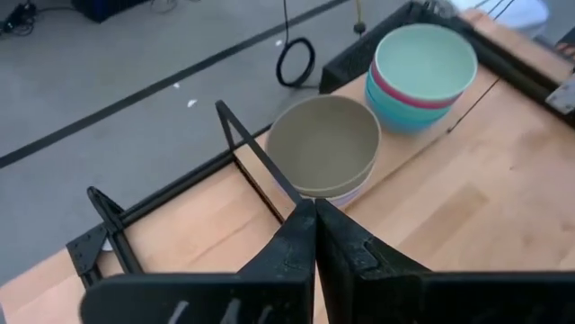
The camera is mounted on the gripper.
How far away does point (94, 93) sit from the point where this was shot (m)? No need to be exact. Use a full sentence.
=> Point (94, 93) sits 1.68 m from the camera.
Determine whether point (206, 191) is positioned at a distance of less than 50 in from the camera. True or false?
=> True.
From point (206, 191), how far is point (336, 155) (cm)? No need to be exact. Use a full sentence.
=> The vector from point (206, 191) to point (336, 155) has a length of 25 cm.
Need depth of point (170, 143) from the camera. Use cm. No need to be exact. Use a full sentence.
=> The depth of point (170, 143) is 154 cm.
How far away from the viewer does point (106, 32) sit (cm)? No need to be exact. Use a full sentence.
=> From the viewpoint of this photo, point (106, 32) is 191 cm away.
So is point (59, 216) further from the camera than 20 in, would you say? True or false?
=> True.
